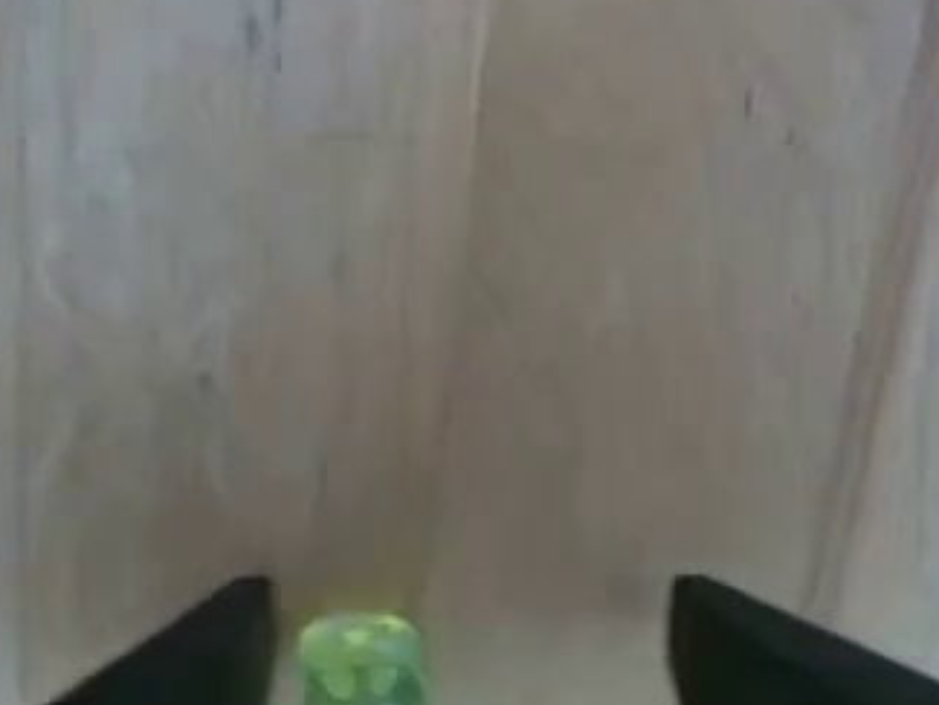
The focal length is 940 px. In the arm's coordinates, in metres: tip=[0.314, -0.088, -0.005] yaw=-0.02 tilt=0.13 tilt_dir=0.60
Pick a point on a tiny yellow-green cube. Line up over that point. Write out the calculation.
Tiny yellow-green cube: at (366, 694)
Spot straight below the gripper: (467, 608)
Error right in the picture ≈ -0.012 m
Error up in the picture ≈ -0.009 m
Picture right, in the arm's axes = (cos(yaw), sin(yaw)) = (cos(-0.02), sin(-0.02)) = (1.000, -0.020)
Picture up, in the arm's axes = (-sin(yaw), cos(yaw)) = (0.020, 1.000)
Move = error right × picture right + error up × picture up = -0.012 × (1.000, -0.020) + (-0.009) × (0.020, 1.000) = (-0.012, -0.009) m
New position = tip + move = (0.314, -0.088) + (-0.012, -0.009) = (0.302, -0.097) m
Length of the move = √((-0.012)² + (-0.009)²) = 0.015 m
Lined up before moving (within 0.02 m)? 0.015 < 0.02, so yes
